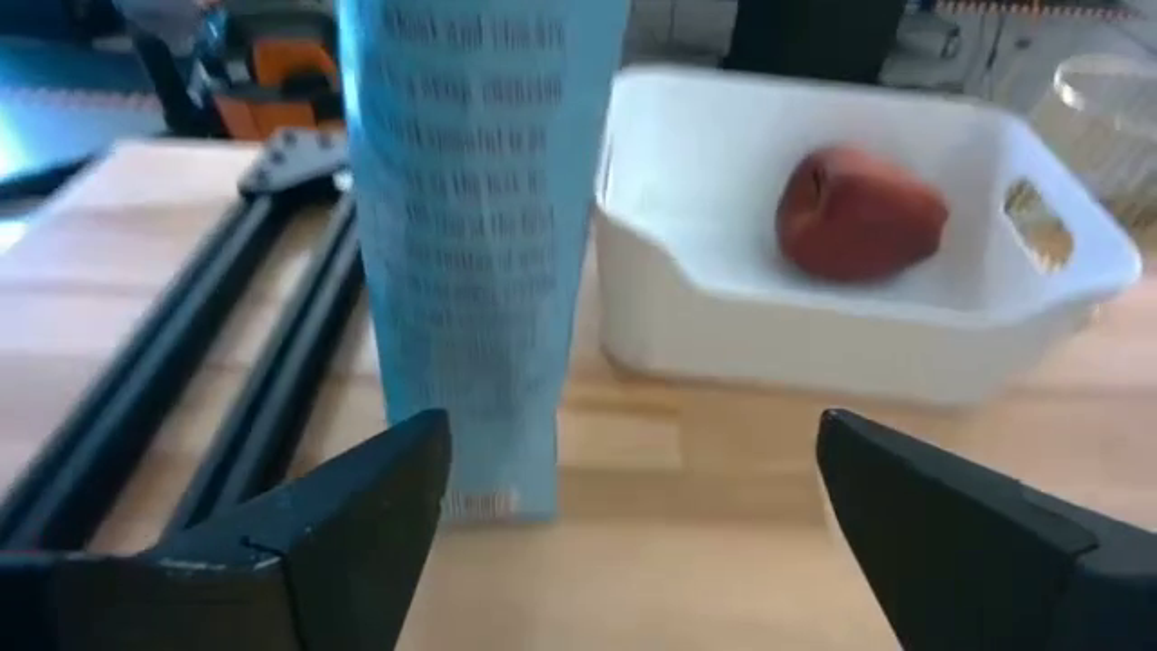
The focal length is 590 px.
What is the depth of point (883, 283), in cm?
29.7
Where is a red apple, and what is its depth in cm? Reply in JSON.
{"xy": [861, 216], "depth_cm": 26.4}
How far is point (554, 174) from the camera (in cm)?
12.2
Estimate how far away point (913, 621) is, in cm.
8.1
